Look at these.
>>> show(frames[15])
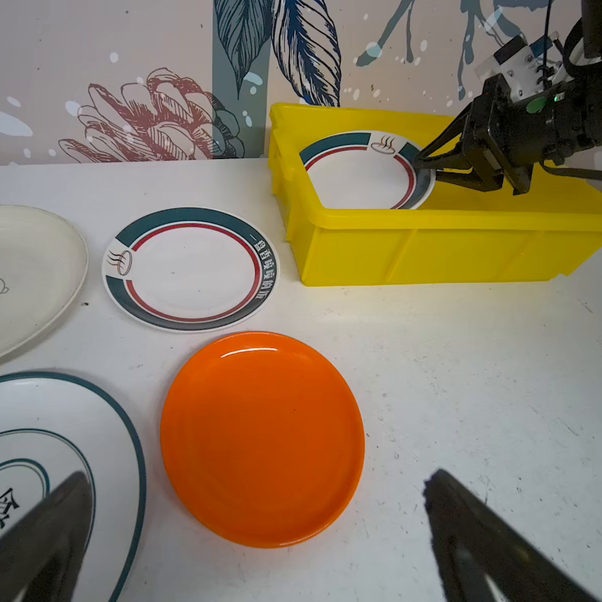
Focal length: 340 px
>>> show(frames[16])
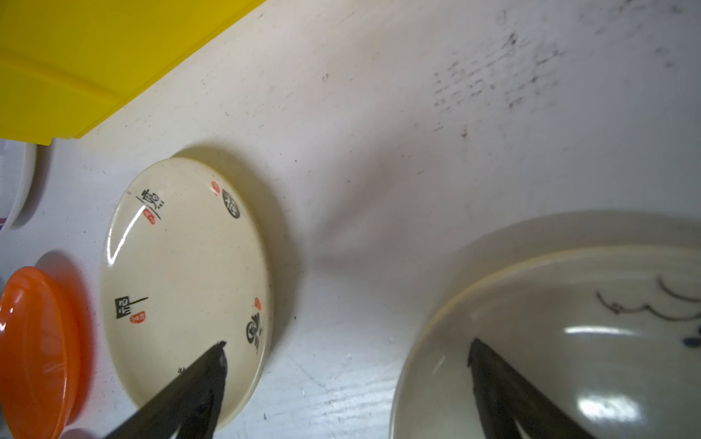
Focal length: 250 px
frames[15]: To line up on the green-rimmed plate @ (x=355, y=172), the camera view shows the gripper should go up.
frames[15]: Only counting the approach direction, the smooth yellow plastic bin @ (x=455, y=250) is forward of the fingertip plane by 27.2 cm.
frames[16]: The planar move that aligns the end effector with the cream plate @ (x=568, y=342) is 8.1 cm right and 0.9 cm up.
